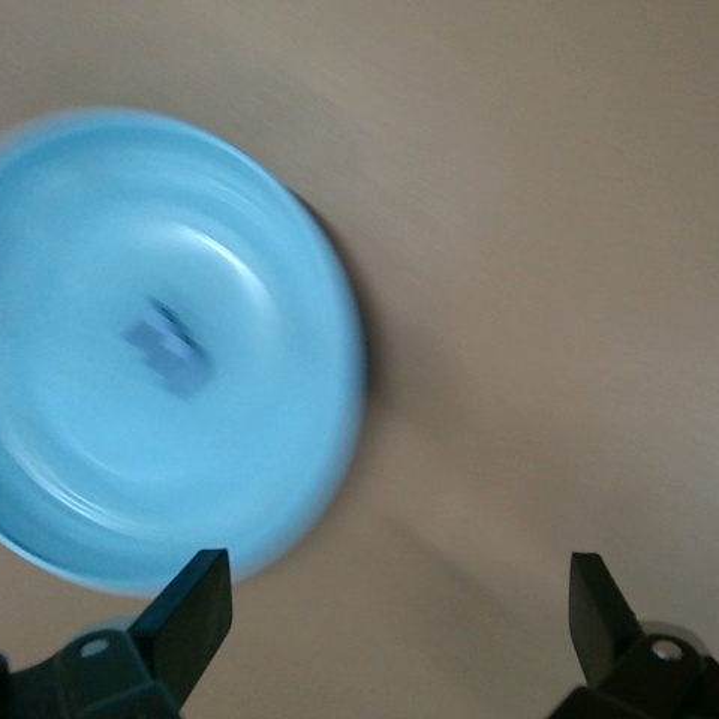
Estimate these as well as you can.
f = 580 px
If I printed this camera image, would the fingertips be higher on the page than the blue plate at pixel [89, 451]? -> no
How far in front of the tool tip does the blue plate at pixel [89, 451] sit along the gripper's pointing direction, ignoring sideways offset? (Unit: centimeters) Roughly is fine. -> 10 cm
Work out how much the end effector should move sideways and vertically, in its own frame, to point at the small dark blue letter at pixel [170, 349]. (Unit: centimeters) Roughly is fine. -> left 11 cm / up 6 cm
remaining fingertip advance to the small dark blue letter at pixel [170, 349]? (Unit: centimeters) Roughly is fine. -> 10 cm
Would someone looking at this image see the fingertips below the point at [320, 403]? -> yes
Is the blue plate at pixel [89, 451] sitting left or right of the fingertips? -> left
